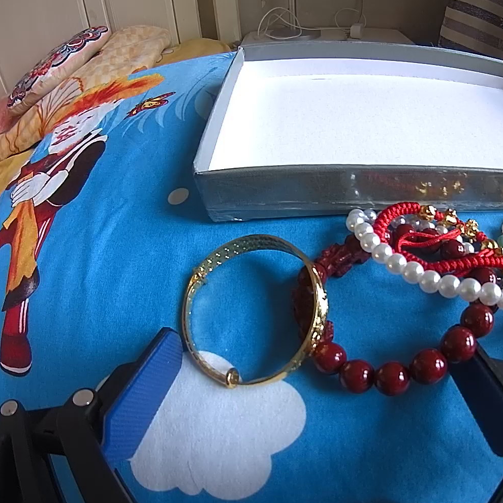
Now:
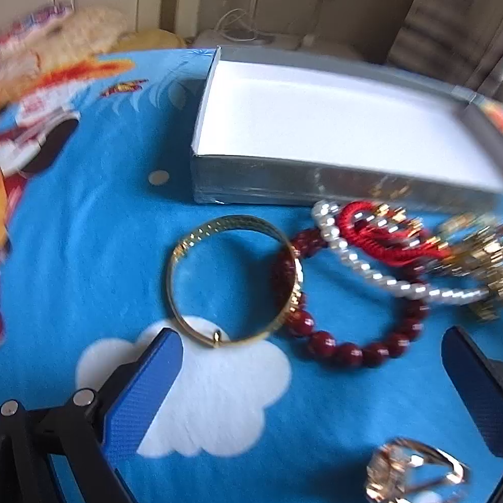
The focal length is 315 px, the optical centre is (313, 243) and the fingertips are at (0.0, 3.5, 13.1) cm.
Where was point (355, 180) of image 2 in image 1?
[397, 180]
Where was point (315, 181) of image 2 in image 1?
[350, 185]
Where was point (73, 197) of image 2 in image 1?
[95, 224]
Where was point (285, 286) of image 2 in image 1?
[305, 318]
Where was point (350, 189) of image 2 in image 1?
[391, 191]
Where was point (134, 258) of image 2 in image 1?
[148, 288]
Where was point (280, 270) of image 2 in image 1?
[300, 297]
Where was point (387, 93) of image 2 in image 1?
[435, 75]
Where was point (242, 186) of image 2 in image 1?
[258, 201]
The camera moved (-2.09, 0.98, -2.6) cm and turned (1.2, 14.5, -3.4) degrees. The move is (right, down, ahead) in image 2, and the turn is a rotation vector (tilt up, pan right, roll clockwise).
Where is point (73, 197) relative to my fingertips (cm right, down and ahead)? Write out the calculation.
Match in image 1: (95, 224)
Lens distortion: large, but it has little effect on this depth
With the camera's turn undone = (95, 224) rotated by (-1.2, -14.5, 3.4) degrees = (-49, 208)
Disparity in x = -49 - 73 = -122 px
Pixels from centre = -49 - 313 = -362 px
Depth = (focal length * move right - pixels from centre * move ahead) / disparity = (315 * (-2.09) - (-362) * (-2.6)) / (-122) = (-658.35 - 941.2) / (-122) = -1599.55 / (-122) = 13.1 cm
Right of the camera ≈ -12.9 cm
Down from the camera ≈ -2.5 cm
Offset = (right, down, depth) - fingertips = (-12.9, -2.5, 13.1) - (0.0, 3.5, 13.1) = (-12.9, -6.0, 0.0) cm
If I closed now, would that point be between the fingertips? no
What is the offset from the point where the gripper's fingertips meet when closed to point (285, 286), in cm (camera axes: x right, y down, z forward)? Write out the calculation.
Match in image 1: (305, 318)
Lens distortion: small
With the camera's turn undone = (305, 318) rotated by (-1.2, -14.5, 3.4) degrees = (218, 325)
Disparity in x = 218 - 285 = -67 px
Pixels from centre = 218 - 313 = -95 px
Depth = (focal length * move right - pixels from centre * move ahead) / disparity = (315 * (-2.09) - (-95) * (-2.6)) / (-67) = (-658.35 - 247) / (-67) = -905.35 / (-67) = 13.5 cm
Right of the camera = (x - centre x) * depth / focal length = (285 - 313) * 13.5 / 315 = -1.2 cm
Down from the camera = (y - centre y) * depth / focal length = (286 - 243) * 13.5 / 315 = 1.8 cm
Offset = (right, down, depth) - fingertips = (-1.2, 1.8, 13.5) - (0.0, 3.5, 13.1) = (-1.2, -1.7, 0.4) cm
If I closed now, would that point be between the fingertips? maybe
